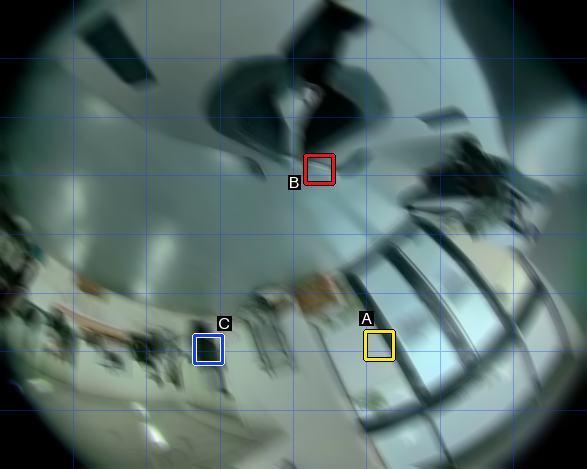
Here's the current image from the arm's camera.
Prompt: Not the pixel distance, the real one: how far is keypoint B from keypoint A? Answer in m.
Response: 2.30 meters

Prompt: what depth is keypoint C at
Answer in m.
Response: 2.30 meters

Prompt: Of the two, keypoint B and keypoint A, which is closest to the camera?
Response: keypoint B

